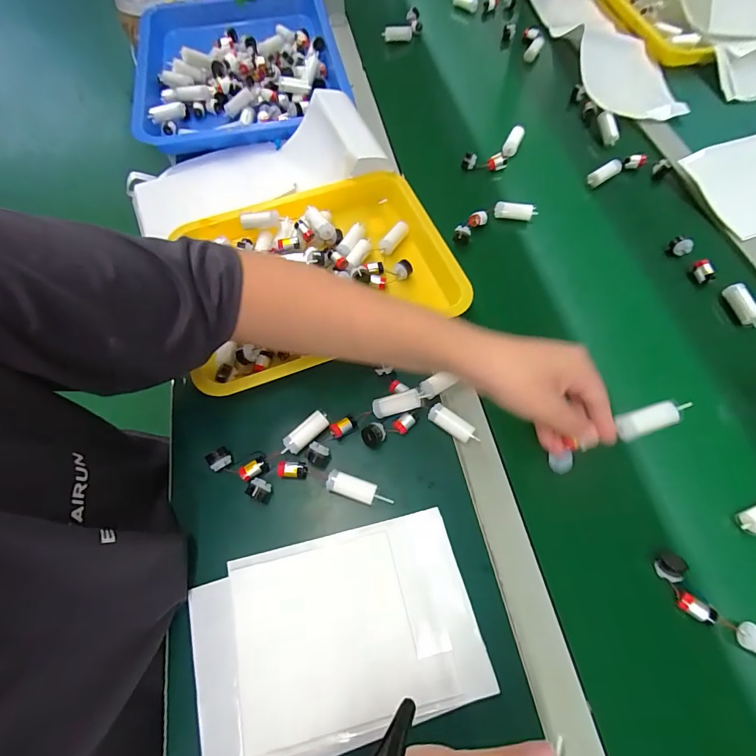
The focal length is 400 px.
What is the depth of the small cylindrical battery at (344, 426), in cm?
41.5
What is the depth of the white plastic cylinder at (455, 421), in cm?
41.5
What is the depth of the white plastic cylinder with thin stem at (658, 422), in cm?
34.9
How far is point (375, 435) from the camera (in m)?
0.404
